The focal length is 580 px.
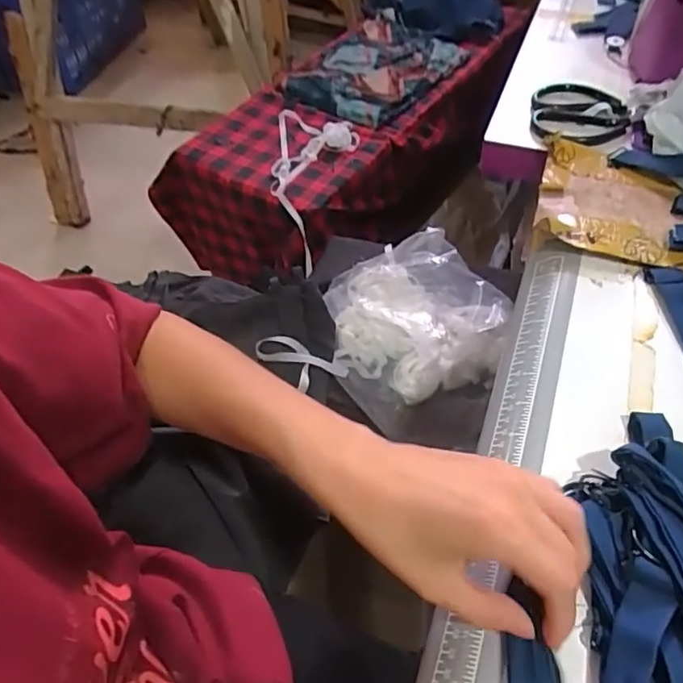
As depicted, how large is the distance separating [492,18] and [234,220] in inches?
31.77

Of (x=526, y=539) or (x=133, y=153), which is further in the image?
(x=133, y=153)

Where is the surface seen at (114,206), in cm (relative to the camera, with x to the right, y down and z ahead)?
(-63.4, -38.1, 179.3)

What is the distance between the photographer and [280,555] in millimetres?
577

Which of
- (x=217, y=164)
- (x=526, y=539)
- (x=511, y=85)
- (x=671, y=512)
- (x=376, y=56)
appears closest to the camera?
(x=526, y=539)

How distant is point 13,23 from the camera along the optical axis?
4.749ft

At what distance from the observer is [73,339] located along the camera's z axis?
327mm

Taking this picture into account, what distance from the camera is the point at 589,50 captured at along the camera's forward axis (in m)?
0.704

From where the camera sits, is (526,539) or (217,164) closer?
(526,539)

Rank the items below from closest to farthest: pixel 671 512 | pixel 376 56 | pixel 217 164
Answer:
pixel 671 512, pixel 217 164, pixel 376 56

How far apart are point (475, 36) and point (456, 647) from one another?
1398 mm

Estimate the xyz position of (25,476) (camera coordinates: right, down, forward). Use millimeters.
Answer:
(-134, 59, 267)

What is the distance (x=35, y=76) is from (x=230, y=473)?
1333mm

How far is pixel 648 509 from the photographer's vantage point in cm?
28.2

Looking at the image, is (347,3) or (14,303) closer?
(14,303)

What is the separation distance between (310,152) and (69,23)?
5.036 ft

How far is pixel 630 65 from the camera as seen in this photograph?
64.2cm

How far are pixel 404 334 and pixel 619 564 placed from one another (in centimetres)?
46.7

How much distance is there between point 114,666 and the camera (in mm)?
289

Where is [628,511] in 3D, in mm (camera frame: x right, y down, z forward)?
(156, 93, 290)

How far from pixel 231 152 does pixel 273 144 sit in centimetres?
7.9

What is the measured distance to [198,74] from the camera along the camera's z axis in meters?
2.377

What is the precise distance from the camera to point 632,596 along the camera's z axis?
0.268 metres
